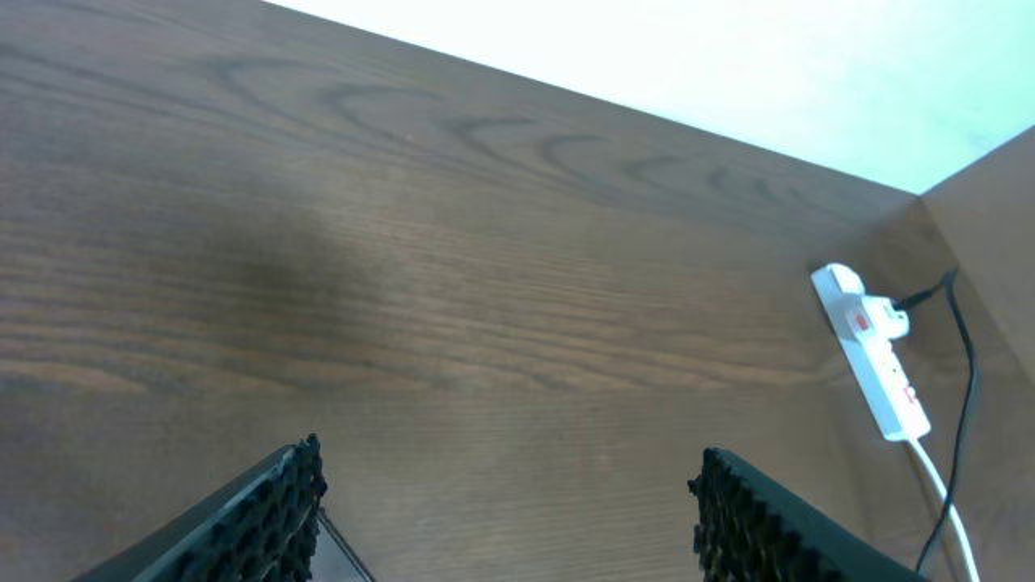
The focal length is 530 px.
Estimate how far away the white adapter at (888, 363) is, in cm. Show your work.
Physical size ≈ 20.1 cm
Edges: (843, 265), (922, 435)
Apparent size = √((922 - 843)² + (435 - 265)²) = 187 px
Depth = focal length · physical size / apparent size = 530 · 20.1 / 187 = 57.0 cm
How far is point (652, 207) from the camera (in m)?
0.563
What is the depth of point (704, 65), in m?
0.602
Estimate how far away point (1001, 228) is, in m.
0.828
